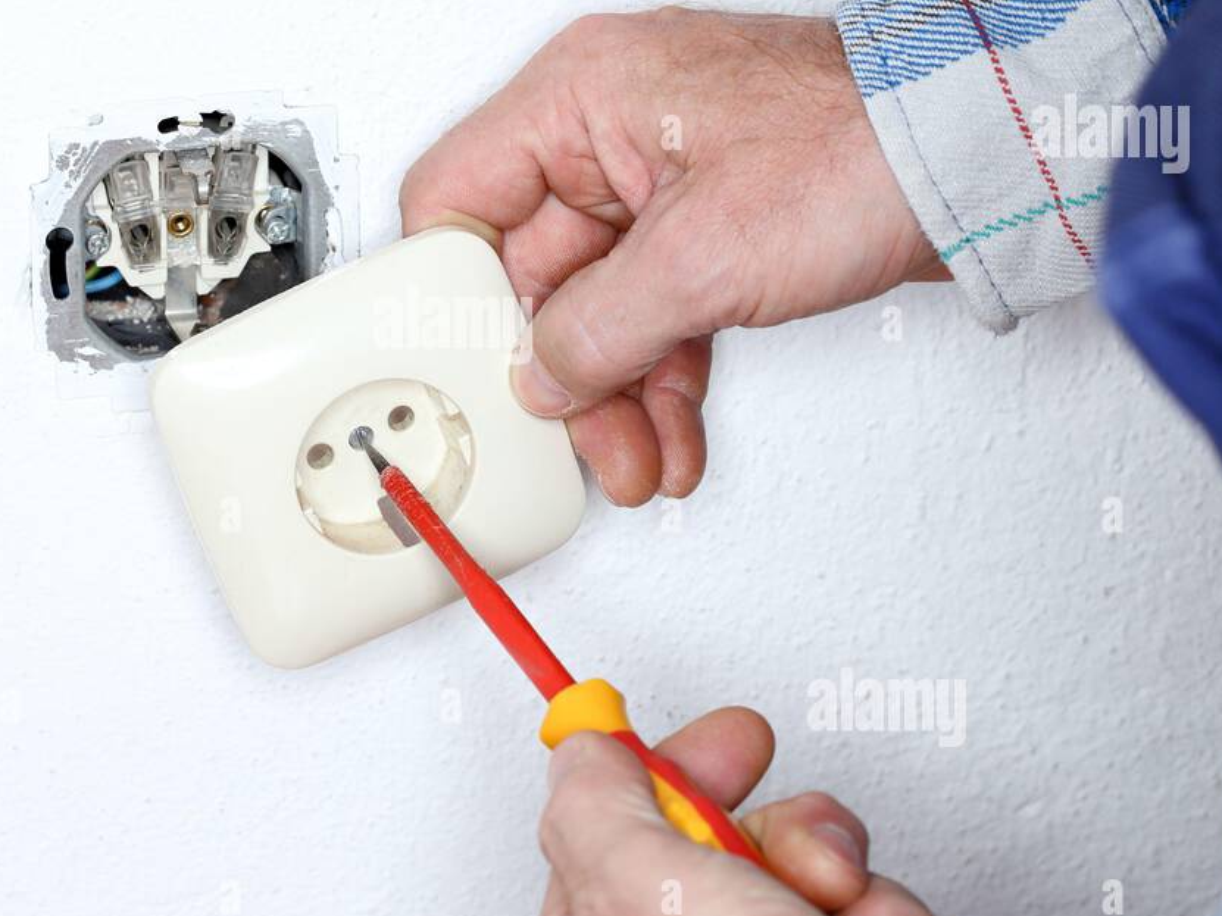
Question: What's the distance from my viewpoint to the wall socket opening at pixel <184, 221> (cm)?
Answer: around 43.6cm

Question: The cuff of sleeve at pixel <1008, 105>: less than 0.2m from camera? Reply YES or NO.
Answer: NO

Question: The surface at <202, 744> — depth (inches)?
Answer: around 17.5in

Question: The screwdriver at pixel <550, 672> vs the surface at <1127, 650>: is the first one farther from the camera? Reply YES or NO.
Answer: NO

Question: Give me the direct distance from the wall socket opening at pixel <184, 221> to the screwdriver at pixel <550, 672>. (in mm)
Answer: around 134mm

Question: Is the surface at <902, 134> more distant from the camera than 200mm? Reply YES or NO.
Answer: YES

